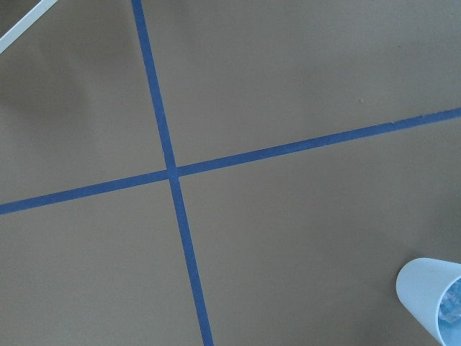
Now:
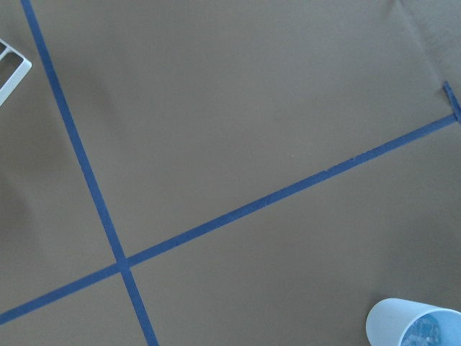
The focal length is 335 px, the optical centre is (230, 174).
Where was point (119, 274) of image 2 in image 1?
[167, 181]
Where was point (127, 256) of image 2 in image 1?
[177, 165]
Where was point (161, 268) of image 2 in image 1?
[209, 184]
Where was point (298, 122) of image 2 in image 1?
[376, 66]
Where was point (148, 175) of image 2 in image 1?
[212, 89]
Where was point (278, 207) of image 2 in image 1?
[336, 148]
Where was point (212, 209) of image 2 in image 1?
[270, 137]
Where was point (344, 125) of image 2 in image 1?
[421, 80]
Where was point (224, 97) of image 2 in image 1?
[305, 24]
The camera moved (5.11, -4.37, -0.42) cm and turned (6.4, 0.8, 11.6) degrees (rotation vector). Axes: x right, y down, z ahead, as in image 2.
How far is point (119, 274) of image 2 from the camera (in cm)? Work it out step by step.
In image 1: (167, 181)
Lens distortion: small
Corrected for the turn = (167, 181) rotated by (-6.4, -0.8, -11.6) degrees = (168, 232)
Parallax in x = 168 - 119 = 49 px
Pixels from centre = 168 - 230 = -62 px
Depth = (focal length * move right - pixels from centre * move ahead) / parallax = (335 * 5.11 - (-62) * (-0.42)) / 49 = (1711.85 - 26.04) / 49 = 1685.81 / 49 = 34.4 cm
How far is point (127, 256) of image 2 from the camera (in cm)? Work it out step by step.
In image 1: (177, 165)
Lens distortion: small
Corrected for the turn = (177, 165) rotated by (-6.4, -0.8, -11.6) degrees = (175, 214)
Parallax in x = 175 - 127 = 48 px
Pixels from centre = 175 - 230 = -55 px
Depth = (focal length * move right - pixels from centre * move ahead) / parallax = (335 * 5.11 - (-55) * (-0.42)) / 48 = (1711.85 - 23.1) / 48 = 1688.75 / 48 = 35.2 cm
